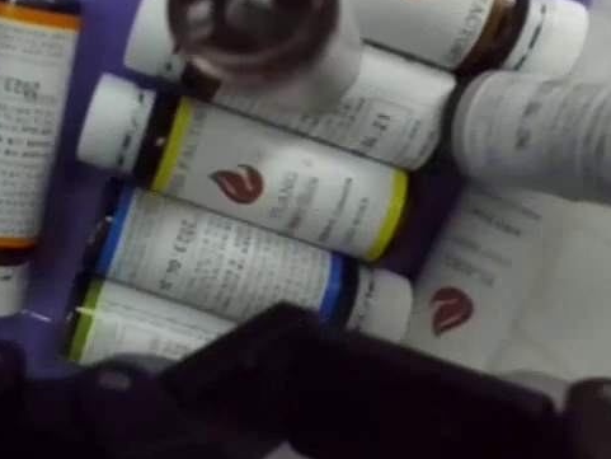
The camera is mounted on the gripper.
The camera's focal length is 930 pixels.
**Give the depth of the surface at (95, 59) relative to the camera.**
It's roughly 226 millimeters from the lens.

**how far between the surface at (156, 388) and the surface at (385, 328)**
Just about 116 millimeters.

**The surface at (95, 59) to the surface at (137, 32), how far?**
I'd say 35 millimeters.

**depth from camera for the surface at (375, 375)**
It's about 135 millimeters away.

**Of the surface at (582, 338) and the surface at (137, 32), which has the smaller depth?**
Going with the surface at (137, 32).

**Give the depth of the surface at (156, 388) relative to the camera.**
Looks like 119 millimeters.

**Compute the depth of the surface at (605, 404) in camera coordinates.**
Looks like 130 millimeters.

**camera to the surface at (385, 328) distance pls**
229 millimeters or so.

